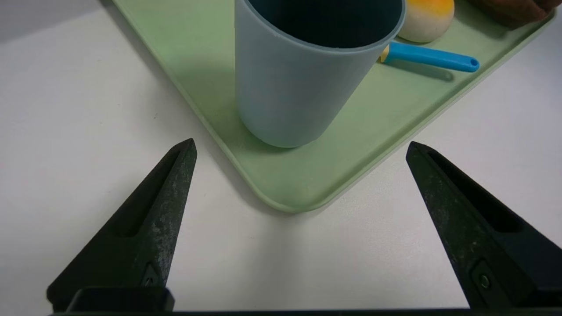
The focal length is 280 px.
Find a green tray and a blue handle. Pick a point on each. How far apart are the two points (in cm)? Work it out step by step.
Green tray: at (297, 177), depth ≈ 19.3 cm
Blue handle: at (416, 54), depth ≈ 22.7 cm
Gap across the image ≈ 13.8 cm
Depth gap = 22.7 − 19.3 = 3.4 cm
Straight-line distance = √(gap across the image² + depth gap²) = √(13.8² + 3.4²) = 14.2 cm
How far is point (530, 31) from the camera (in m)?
0.285
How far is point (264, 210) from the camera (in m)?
0.184
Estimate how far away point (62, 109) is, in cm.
19.0
